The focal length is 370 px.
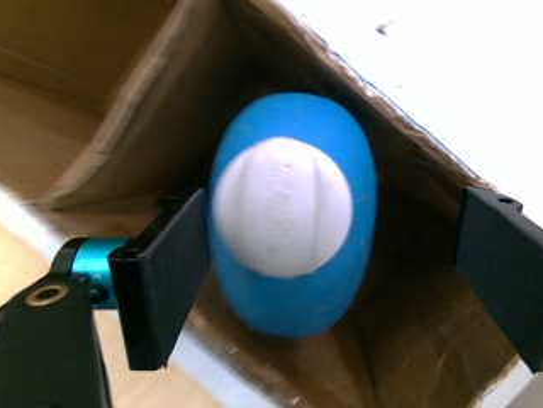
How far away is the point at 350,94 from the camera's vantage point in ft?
0.346

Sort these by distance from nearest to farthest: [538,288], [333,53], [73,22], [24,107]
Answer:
[538,288] < [333,53] < [24,107] < [73,22]

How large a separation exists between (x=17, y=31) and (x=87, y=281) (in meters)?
0.182

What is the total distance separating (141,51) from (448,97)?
23.2cm

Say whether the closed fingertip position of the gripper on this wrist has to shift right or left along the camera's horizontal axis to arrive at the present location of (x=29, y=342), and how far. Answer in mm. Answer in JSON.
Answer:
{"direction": "left", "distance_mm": 55}

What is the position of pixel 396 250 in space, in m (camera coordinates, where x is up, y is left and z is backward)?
(-0.034, -0.092, -0.264)

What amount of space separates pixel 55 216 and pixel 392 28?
247 mm

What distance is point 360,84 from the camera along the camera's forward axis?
10.9cm

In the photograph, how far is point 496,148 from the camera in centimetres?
25.7

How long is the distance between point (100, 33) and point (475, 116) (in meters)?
0.262

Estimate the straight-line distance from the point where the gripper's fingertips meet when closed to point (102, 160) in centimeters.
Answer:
7.9

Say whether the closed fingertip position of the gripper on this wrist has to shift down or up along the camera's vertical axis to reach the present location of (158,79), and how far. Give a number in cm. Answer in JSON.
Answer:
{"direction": "up", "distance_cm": 4.9}

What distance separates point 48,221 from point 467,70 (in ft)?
0.888

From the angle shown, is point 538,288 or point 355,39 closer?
point 538,288

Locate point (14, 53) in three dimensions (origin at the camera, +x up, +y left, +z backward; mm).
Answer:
(79, 134, -203)

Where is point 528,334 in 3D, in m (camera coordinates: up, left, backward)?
(-0.027, -0.053, -0.071)

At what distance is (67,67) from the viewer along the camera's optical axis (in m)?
0.237

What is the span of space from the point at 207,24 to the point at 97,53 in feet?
0.520

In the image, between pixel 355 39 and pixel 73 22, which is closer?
pixel 73 22

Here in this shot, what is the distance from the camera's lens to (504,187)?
10.16 inches

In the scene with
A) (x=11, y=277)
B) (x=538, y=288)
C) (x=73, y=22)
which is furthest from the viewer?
(x=11, y=277)

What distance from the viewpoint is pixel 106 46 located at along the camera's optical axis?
255 mm

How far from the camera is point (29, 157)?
14.4 centimetres

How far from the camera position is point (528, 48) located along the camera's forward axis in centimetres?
24.8

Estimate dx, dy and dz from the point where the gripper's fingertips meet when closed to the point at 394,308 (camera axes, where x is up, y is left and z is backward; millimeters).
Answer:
(-55, -56, -104)

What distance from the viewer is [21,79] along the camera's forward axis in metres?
0.216

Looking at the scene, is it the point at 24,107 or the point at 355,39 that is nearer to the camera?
the point at 24,107
